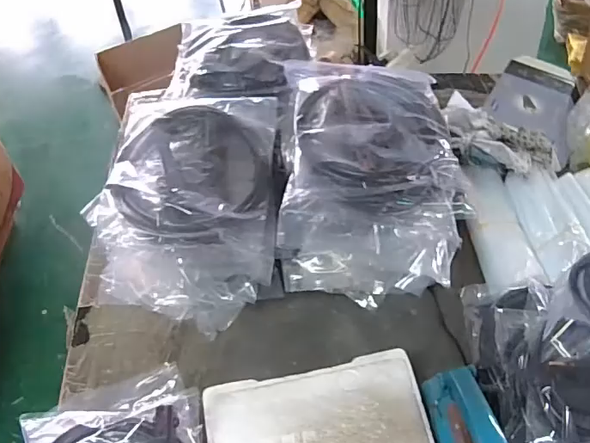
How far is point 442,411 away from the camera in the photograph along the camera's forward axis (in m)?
0.637

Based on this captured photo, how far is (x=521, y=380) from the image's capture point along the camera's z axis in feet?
1.997

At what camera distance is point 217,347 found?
0.795 m

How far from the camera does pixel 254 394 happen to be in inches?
26.90

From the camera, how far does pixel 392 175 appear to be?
69.7 cm

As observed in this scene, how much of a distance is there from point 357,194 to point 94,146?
185.1 cm

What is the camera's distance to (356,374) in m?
0.679

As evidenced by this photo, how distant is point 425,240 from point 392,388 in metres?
0.210

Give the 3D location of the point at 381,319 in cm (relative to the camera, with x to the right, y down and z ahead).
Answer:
(13.4, 14.8, 79.3)

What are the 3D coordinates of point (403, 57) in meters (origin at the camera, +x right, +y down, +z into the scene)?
(0.251, -0.370, 1.143)

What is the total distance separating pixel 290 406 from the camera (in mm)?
673

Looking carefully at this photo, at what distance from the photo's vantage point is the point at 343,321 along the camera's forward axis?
796 millimetres

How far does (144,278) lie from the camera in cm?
80.2

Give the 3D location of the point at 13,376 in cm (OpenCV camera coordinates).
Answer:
(-95.7, 52.6, 156.8)
